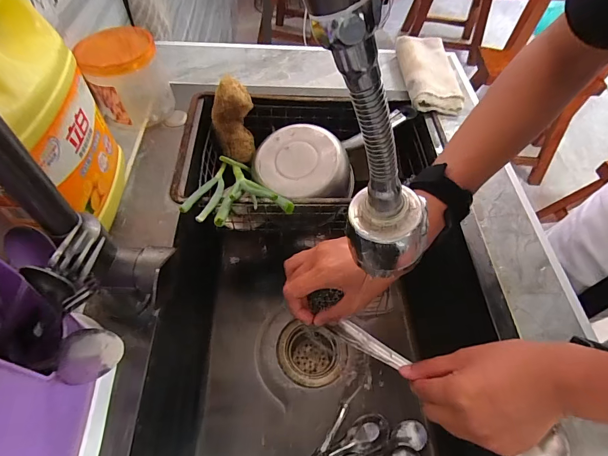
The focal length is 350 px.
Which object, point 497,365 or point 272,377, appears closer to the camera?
point 497,365

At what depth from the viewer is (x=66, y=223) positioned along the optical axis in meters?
0.245

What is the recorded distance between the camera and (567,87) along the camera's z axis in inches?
12.23

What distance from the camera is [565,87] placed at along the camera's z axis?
1.019 feet

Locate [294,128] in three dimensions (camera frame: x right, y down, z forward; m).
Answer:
(-0.014, -0.146, 0.515)

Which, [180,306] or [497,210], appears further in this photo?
[180,306]

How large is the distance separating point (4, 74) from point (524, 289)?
532 mm

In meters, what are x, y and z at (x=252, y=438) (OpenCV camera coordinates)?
(-0.113, 0.466, 0.772)

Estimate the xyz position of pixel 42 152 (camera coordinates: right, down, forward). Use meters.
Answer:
(-0.213, -0.062, 0.285)

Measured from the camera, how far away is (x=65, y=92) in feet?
1.031

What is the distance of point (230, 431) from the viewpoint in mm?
770

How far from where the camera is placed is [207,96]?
1.840ft

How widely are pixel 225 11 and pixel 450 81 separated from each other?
4.198 ft

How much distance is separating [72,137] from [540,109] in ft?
1.415

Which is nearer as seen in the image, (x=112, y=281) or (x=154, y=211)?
(x=112, y=281)

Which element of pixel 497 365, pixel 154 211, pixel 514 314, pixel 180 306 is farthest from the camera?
pixel 180 306

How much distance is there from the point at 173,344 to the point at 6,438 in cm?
48.5

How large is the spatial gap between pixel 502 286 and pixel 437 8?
245.4 centimetres

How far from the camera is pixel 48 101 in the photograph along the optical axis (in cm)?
29.0

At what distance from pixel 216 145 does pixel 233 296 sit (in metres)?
0.325

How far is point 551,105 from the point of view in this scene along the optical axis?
12.54 inches

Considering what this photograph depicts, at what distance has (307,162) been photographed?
1.621ft

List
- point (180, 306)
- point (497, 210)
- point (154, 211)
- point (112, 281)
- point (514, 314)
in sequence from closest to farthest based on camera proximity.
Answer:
point (112, 281)
point (514, 314)
point (154, 211)
point (497, 210)
point (180, 306)
